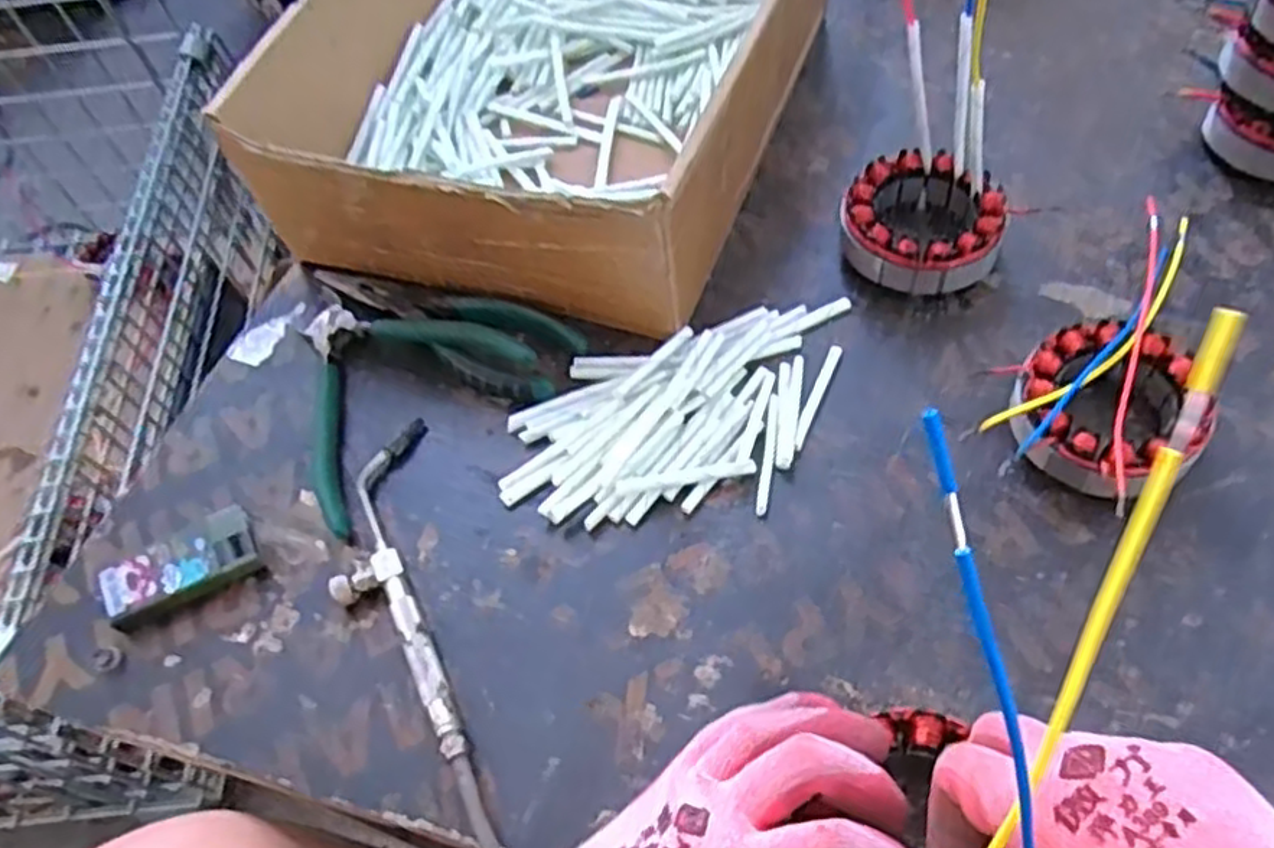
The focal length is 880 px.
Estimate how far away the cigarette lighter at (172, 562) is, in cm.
40.3
